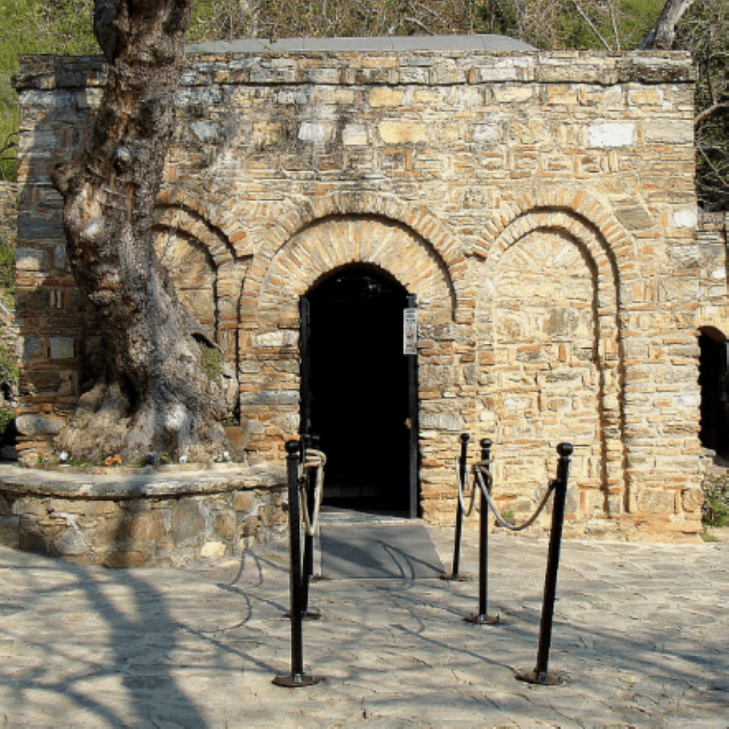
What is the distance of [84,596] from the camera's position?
5.37 meters

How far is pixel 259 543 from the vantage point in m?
6.79

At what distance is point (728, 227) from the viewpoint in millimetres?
10773

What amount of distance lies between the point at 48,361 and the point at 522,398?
434 centimetres

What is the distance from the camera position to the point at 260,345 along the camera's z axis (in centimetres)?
791

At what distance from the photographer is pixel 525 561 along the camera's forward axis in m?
6.77

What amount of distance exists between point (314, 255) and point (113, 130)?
7.05 feet

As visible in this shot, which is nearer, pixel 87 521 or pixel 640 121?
pixel 87 521

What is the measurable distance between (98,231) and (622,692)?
188 inches

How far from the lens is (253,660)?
4.17 metres

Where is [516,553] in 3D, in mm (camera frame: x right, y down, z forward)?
(1210, 1511, 7039)

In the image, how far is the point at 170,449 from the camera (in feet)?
22.9

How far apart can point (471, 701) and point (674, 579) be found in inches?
130

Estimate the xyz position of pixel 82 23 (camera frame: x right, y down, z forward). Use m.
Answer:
(-5.83, -7.05, 18.25)

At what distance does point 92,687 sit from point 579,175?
6.20 m

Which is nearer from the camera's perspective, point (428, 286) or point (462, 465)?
point (462, 465)

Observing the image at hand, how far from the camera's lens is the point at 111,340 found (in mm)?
7039

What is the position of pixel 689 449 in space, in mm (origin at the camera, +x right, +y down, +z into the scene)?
(2940, 767, 7980)

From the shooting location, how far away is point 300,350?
25.9 feet

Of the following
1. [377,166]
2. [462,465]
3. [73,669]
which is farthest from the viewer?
[377,166]

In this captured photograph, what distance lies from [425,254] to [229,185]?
6.16ft

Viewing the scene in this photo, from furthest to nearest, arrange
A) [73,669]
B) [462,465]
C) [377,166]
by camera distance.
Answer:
[377,166], [462,465], [73,669]

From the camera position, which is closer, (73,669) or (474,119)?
(73,669)
